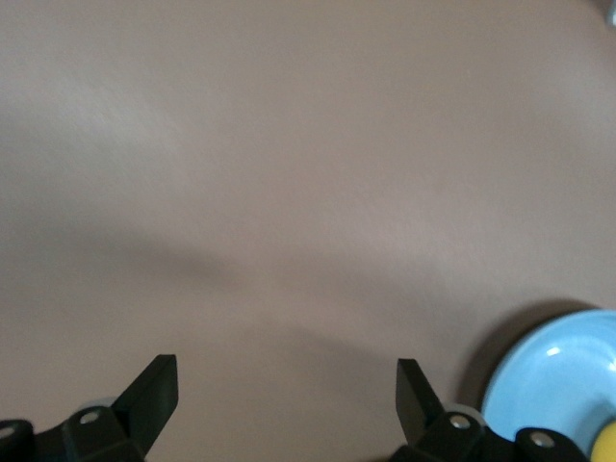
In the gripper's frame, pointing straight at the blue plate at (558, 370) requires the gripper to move down.
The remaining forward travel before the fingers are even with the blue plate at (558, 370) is 0.157 m.
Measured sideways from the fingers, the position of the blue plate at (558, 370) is 0.229 m to the right.
